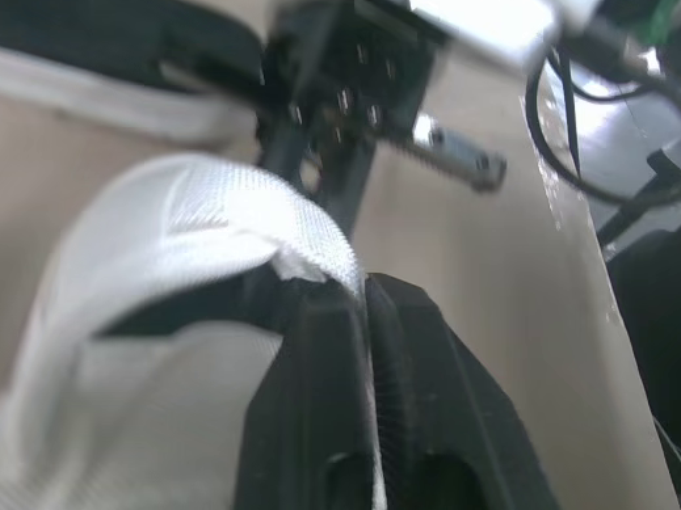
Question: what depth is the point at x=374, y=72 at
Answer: 15.0 centimeters

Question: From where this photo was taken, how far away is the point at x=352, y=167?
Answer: 16.5 centimeters

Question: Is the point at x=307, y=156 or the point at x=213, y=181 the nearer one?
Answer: The point at x=213, y=181

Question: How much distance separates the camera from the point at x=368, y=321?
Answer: 8.0 centimeters

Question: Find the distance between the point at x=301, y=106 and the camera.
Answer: 15.3 centimeters

